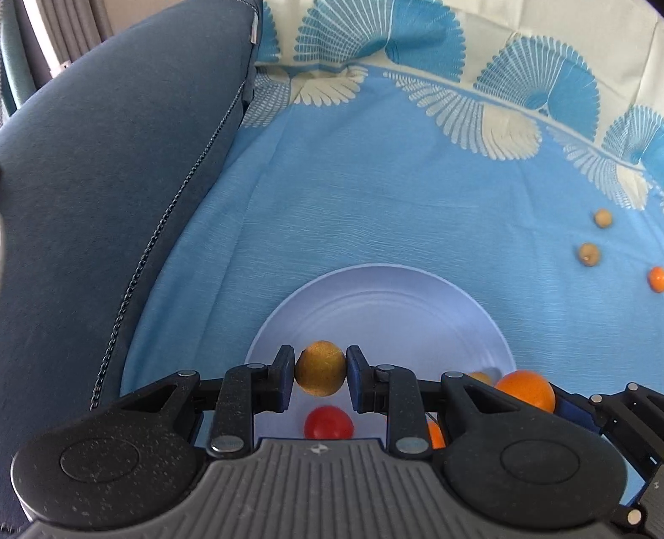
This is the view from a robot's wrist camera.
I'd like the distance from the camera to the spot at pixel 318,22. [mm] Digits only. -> 338
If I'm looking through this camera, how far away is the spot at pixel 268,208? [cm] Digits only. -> 29
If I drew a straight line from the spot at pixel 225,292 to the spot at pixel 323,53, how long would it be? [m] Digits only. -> 0.36
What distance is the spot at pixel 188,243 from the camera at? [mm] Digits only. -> 249
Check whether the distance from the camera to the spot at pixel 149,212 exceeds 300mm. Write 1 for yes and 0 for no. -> 0
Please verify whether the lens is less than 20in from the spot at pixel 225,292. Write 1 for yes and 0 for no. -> 1
